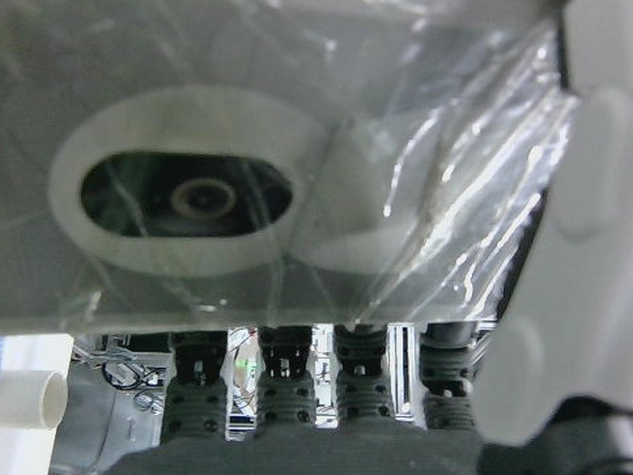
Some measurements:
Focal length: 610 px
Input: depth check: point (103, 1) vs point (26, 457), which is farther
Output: Point (26, 457)
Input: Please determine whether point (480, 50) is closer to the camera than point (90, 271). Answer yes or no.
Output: Yes
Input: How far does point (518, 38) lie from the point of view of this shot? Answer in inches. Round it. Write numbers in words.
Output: Four inches
